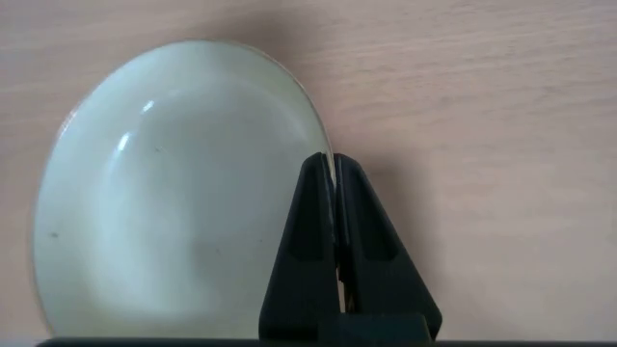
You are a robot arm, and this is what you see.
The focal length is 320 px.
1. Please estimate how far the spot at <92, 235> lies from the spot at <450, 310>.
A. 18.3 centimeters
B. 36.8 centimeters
A
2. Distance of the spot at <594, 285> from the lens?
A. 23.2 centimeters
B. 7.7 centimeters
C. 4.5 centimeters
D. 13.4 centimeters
D
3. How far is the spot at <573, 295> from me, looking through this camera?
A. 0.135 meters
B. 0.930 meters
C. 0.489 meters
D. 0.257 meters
A
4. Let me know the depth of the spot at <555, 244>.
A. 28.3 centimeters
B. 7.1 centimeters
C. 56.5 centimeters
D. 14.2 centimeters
D
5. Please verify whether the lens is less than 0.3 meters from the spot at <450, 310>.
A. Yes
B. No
A
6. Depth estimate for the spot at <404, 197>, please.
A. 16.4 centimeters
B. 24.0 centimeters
A
